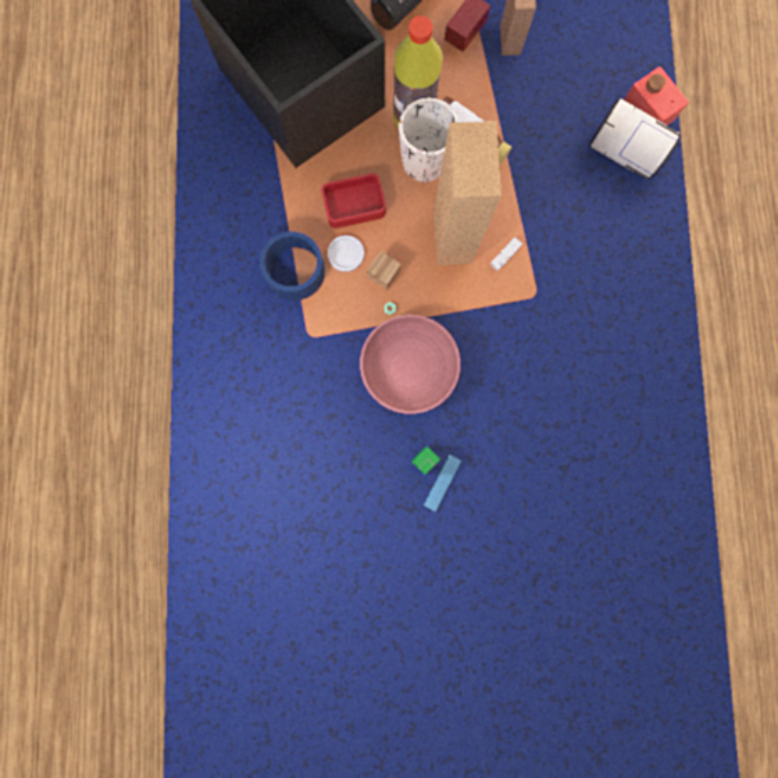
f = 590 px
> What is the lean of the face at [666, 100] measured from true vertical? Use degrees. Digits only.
89
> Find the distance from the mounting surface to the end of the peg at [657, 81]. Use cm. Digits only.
1.2
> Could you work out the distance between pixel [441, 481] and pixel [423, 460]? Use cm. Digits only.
6.7
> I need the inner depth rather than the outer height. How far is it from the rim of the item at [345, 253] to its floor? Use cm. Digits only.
0.6
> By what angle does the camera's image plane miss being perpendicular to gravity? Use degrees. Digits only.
7
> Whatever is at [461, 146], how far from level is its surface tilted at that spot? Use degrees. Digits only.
0
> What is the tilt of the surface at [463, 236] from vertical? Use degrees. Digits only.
0
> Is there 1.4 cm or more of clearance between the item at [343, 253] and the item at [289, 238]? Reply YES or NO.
NO
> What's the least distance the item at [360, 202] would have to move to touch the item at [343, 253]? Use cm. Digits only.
1.7
